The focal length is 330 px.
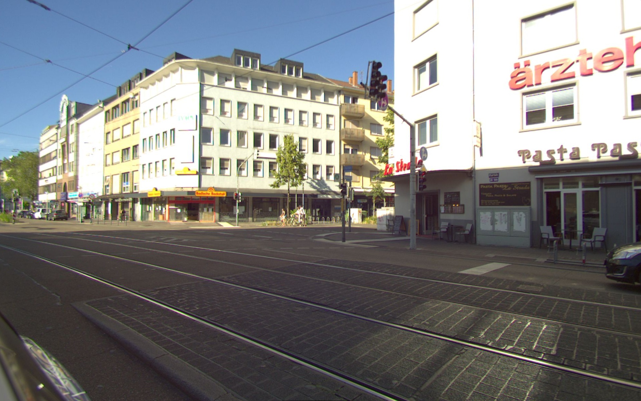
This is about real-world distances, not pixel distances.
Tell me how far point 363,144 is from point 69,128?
5483 cm

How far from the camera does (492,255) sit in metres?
11.7

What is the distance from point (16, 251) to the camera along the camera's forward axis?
11.5 meters

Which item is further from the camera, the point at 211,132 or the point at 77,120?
the point at 77,120

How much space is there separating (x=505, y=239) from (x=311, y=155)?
28.0m

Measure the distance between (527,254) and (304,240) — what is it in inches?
388

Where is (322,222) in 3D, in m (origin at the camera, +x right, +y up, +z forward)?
(0.85, -2.68, 40.24)

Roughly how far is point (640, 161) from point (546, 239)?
12.9 feet

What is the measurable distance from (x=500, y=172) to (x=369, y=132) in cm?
2978

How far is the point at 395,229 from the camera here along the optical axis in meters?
23.2

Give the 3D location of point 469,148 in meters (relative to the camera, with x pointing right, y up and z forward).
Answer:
(7.14, 2.28, 15.39)

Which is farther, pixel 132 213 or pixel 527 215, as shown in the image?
pixel 132 213

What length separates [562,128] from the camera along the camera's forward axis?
1314 centimetres

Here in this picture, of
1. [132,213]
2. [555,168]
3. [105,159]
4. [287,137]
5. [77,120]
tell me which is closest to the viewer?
[555,168]

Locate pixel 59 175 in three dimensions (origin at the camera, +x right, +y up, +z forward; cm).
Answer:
(-5090, 465, 6626)

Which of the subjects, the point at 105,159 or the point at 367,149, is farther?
the point at 105,159

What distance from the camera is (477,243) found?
1491 centimetres

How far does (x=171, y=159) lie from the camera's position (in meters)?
35.6

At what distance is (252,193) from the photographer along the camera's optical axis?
120 ft

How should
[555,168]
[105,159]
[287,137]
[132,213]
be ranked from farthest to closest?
[105,159]
[132,213]
[287,137]
[555,168]

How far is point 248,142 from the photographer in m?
36.5

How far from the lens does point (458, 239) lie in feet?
51.9

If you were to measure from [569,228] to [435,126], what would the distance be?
25.6 feet
